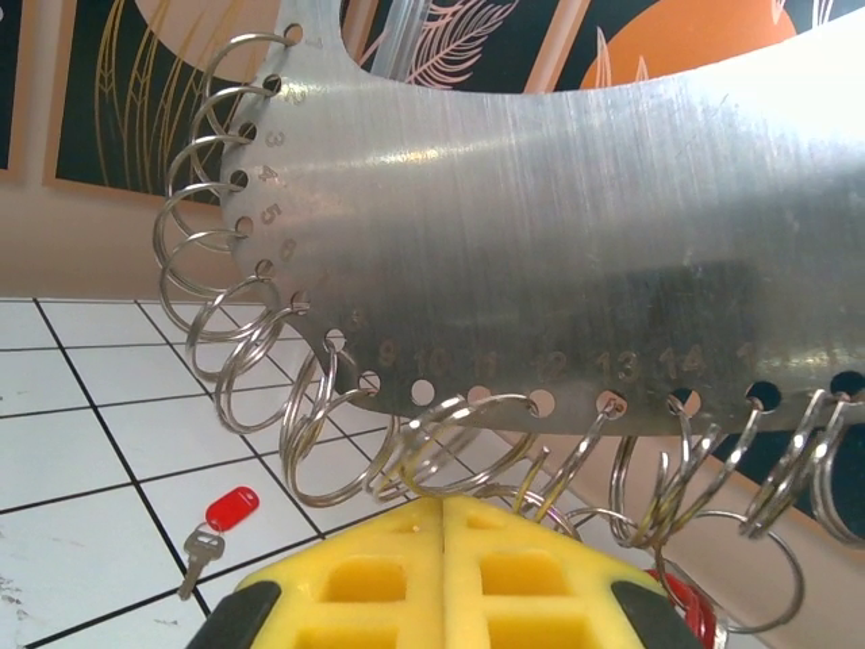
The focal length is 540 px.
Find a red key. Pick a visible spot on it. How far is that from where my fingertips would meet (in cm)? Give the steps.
Where the fingertips would meet: at (444, 527), depth ~ 9.3 cm
Red key: at (238, 503), depth ~ 40.0 cm
Ahead = object depth - fingertip depth = 40.0 - 9.3 = 30.7 cm
Right of the fingertips ~ -14.8 cm
Down from the fingertips ~ 9.6 cm
Straight-line distance = sqrt(ahead**2 + right**2 + down**2) = sqrt(30.7**2 + (-14.8)**2 + 9.6**2) = 35.4 cm
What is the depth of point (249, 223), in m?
0.098
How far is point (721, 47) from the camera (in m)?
0.529
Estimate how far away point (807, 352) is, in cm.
6.9
